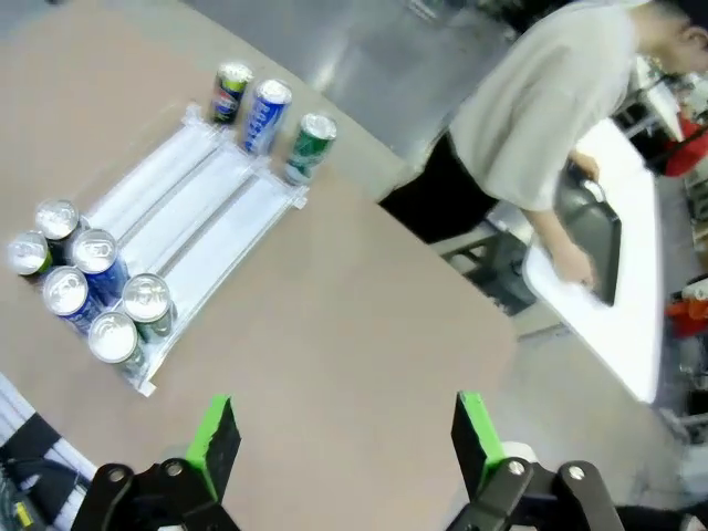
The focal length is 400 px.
What is the distance between the point at (498,125) and the point at (652,345), measured point to point in centimetres? Answer in JSON. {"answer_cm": 81}
Tell which is farther away: the point at (670,200) or the point at (394,166). Answer in JSON. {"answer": "point at (670,200)"}
Quick one: depth of the point at (550,312) in centimetres? Answer in JSON. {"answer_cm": 188}
How much extra depth does the point at (652,345) have over the point at (21,237) in centimetres? Answer in JSON. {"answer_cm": 62}
What's the straight distance from the point at (394,166) over to the point at (550,312) in centimetres? Answer in JSON. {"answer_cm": 108}
The point at (498,125) is how far from the camera in centimetres? Answer in JSON. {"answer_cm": 72}
